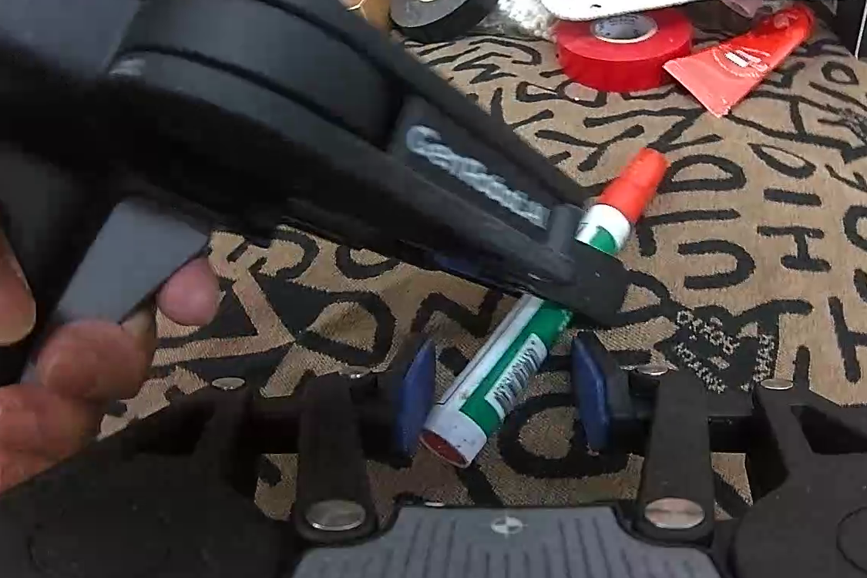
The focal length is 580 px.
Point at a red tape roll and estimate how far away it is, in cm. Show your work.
Position in the image: (616, 52)
Edge pixels: (559, 61), (690, 45)
Size in the image = √((690 - 559)² + (61 - 45)²) = 132 px
True size ≈ 6.9 cm
Depth = focal length · true size / size in the image = 580 · 6.9 / 132 = 30.3 cm
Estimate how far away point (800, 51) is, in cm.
29.4
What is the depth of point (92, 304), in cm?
8.5
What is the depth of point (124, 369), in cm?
8.7
